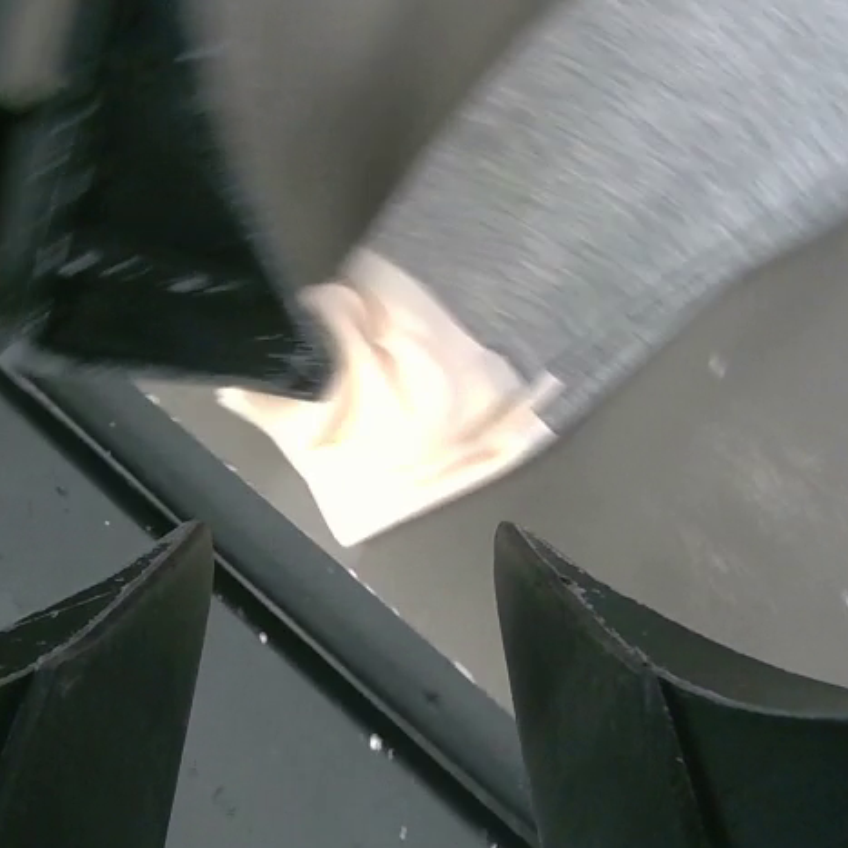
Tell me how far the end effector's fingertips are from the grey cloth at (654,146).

Approximately 13.9 centimeters.

